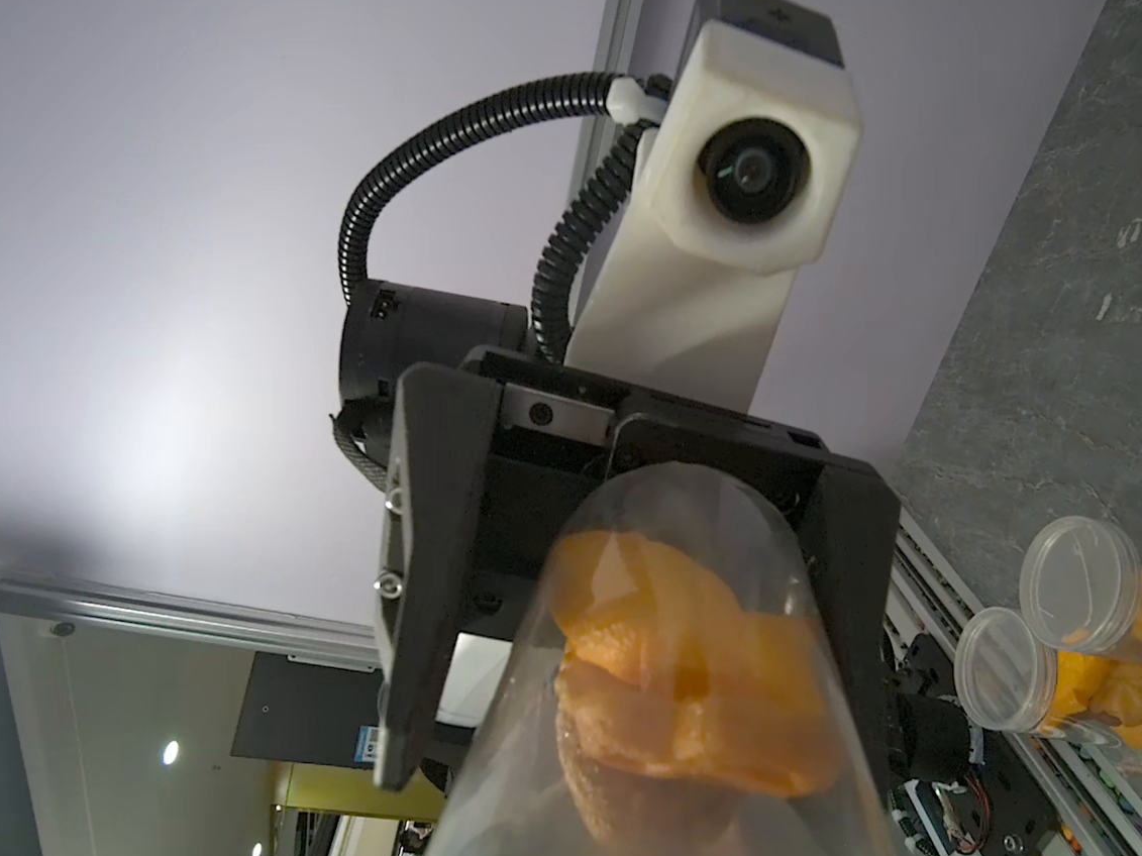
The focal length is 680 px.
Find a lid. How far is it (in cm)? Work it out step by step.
Position in the image: (1081, 582)
Endpoints: (1071, 650), (1091, 518)
Apparent span = sqrt((1091 - 1071)**2 + (650 - 518)**2) = 134 px
Real span ~ 6.2 cm
Depth = focal length * real span / apparent span = 680 * 6.2 / 134 = 31.5 cm
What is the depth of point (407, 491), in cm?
13.1
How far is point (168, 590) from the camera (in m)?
0.75
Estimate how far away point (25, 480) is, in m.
0.69
